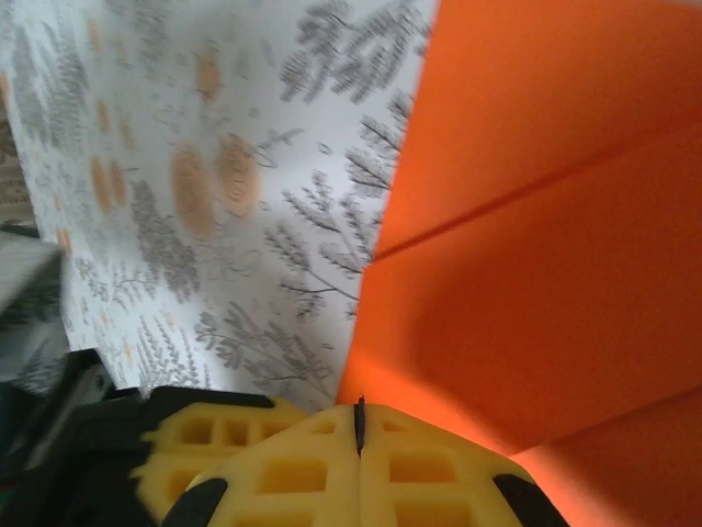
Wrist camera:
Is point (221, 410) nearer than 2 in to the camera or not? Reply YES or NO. NO.
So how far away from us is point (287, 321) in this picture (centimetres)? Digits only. 15.0
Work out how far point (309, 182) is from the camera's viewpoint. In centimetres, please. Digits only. 12.4
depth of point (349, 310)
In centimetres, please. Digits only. 12.4
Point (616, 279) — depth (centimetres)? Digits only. 7.0
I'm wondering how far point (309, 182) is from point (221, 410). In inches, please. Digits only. 3.0
